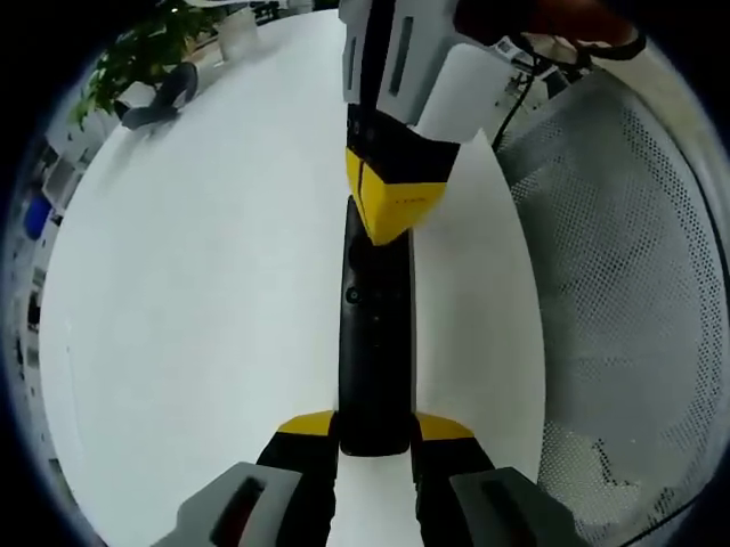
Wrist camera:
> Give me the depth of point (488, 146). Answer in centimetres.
Close to 18.0 centimetres.
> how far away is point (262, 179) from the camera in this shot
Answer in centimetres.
It's about 16.5 centimetres away.
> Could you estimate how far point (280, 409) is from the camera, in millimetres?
125 millimetres from the camera.
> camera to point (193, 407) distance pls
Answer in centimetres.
It's 12.0 centimetres away.
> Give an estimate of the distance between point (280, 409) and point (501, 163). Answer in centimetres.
Approximately 26.6 centimetres.
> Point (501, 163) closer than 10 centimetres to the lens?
No.
